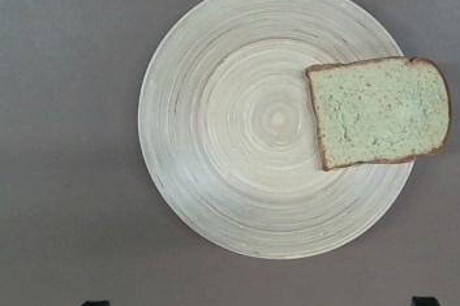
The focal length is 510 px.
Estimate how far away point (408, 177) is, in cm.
58.7
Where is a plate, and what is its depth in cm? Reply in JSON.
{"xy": [241, 126], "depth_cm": 57.3}
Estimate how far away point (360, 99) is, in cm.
53.1
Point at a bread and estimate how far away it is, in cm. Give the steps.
Location: (379, 113)
Opposite edges: (316, 119), (450, 103)
Apparent size = √((450 - 316)² + (119 - 103)²) = 135 px
True size ≈ 14.0 cm
Distance = focal length · true size / apparent size = 510 · 14.0 / 135 = 52.9 cm
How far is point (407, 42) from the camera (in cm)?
56.7
